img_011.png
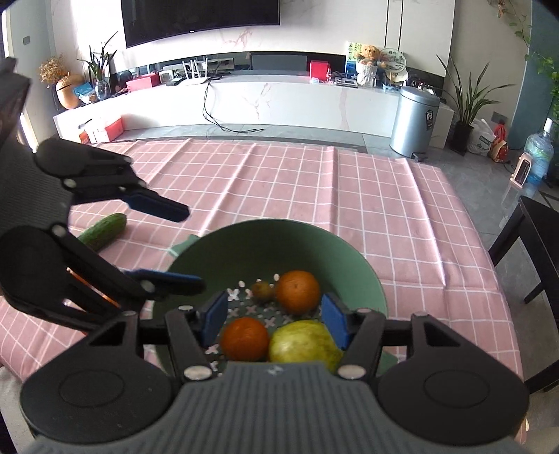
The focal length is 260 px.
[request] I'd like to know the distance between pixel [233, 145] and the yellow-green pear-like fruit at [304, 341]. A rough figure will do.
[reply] 48 cm
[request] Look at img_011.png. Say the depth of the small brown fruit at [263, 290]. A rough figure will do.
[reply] 28 cm
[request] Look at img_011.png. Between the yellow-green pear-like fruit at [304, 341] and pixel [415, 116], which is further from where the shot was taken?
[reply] pixel [415, 116]
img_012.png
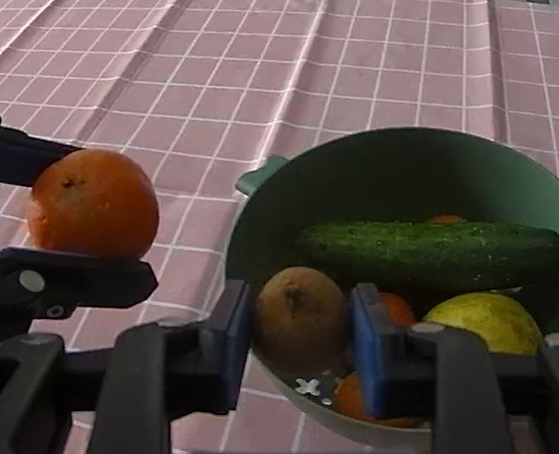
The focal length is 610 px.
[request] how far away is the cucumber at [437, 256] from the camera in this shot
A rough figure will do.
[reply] 32 cm
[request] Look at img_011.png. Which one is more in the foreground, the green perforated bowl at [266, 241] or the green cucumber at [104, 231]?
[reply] the green perforated bowl
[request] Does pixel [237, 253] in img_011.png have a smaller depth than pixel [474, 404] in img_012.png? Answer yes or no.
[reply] no
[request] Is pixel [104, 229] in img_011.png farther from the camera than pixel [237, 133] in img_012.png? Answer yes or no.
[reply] no
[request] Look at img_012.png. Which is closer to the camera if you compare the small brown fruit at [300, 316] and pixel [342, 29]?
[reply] the small brown fruit at [300, 316]
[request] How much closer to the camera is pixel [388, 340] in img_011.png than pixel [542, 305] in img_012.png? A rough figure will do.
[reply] 24 cm
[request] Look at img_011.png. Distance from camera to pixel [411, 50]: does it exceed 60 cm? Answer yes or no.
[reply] yes
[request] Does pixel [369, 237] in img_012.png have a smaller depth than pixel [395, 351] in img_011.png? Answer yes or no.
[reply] no
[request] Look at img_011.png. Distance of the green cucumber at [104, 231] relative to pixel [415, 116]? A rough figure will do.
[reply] 148 cm
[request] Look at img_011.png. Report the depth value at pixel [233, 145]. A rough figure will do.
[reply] 56 cm
